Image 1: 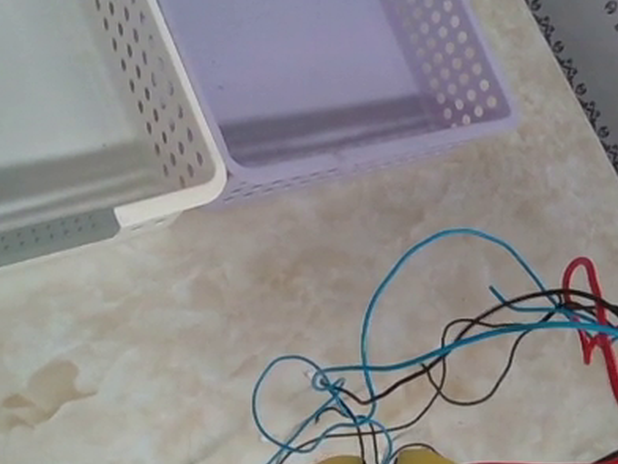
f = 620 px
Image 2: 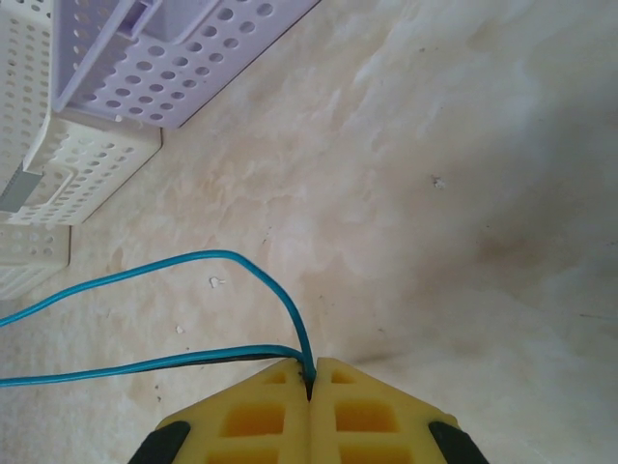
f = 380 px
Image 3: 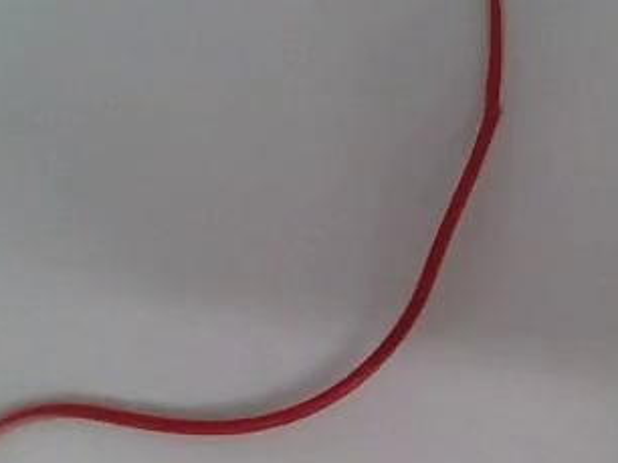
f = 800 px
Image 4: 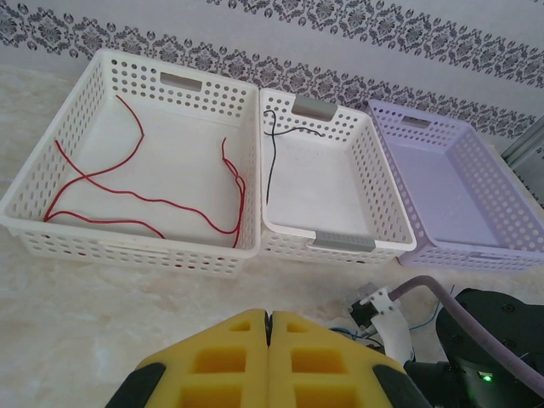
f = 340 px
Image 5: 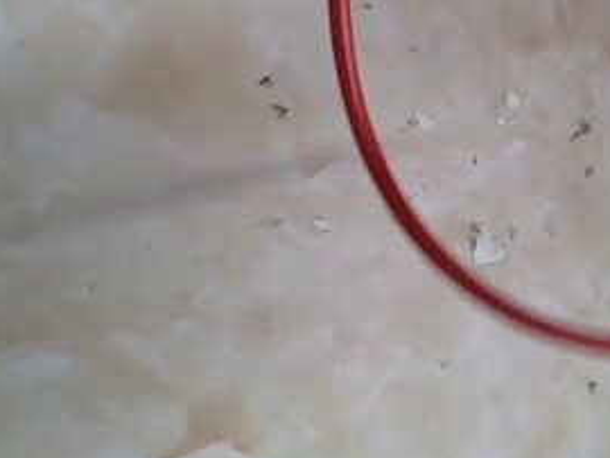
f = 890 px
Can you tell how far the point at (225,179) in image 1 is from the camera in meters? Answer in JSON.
{"estimate_m": 0.343}
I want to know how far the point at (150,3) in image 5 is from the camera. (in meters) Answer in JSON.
{"estimate_m": 0.212}
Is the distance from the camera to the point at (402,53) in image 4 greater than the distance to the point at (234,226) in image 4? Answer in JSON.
{"estimate": true}
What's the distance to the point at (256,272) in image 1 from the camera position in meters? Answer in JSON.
{"estimate_m": 0.424}
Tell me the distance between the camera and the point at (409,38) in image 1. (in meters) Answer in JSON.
{"estimate_m": 0.547}
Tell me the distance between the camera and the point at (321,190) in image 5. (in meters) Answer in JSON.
{"estimate_m": 0.235}
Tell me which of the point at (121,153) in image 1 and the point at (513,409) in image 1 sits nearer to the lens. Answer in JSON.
{"estimate": "point at (121,153) in image 1"}
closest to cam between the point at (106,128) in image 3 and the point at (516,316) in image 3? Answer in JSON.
{"estimate": "point at (516,316) in image 3"}
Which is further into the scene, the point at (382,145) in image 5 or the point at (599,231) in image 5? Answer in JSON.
{"estimate": "point at (599,231) in image 5"}
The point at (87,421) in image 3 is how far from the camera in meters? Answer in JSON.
{"estimate_m": 0.177}
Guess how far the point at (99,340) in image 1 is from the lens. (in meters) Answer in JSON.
{"estimate_m": 0.366}
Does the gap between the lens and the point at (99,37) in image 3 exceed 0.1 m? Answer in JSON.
{"estimate": true}
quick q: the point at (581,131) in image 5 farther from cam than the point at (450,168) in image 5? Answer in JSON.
{"estimate": true}
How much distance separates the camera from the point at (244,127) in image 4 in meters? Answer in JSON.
{"estimate_m": 0.579}
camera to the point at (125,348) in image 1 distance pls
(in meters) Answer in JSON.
{"estimate_m": 0.370}
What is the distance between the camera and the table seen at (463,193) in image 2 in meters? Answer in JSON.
{"estimate_m": 0.143}
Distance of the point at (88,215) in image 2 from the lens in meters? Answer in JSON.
{"estimate_m": 0.400}
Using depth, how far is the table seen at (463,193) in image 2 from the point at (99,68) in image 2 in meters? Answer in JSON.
{"estimate_m": 0.205}
